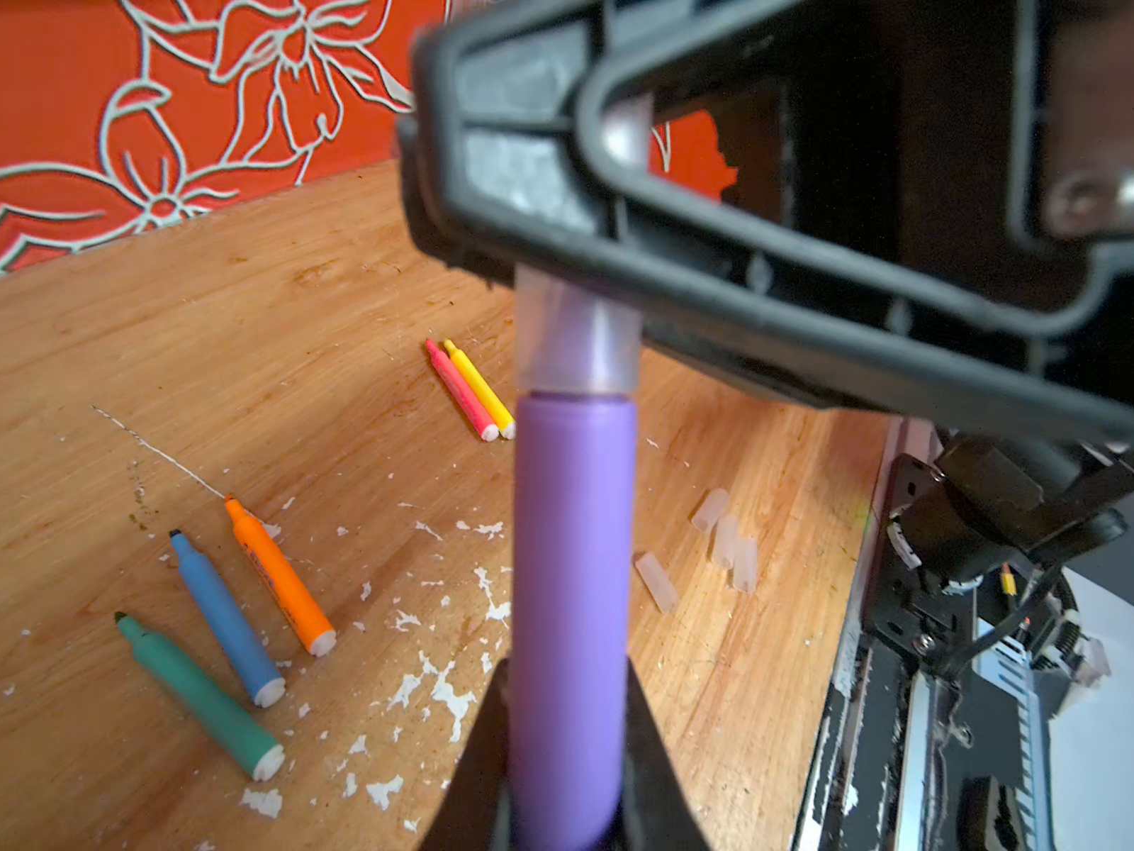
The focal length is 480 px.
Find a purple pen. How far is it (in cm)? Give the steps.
Position in the image: (595, 430)
Edges: (514, 558), (629, 561)
Size in the image = sqrt((629 - 514)^2 + (561 - 558)^2) = 115 px
Physical size ≈ 1.3 cm
Depth = focal length * physical size / size in the image = 480 * 1.3 / 115 = 5.4 cm
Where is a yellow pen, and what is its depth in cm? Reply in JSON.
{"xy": [463, 364], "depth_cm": 42.8}
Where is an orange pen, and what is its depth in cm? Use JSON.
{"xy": [298, 604], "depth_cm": 27.9}
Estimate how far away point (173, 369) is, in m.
0.385
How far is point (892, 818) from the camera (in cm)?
27.3
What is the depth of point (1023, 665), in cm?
34.8
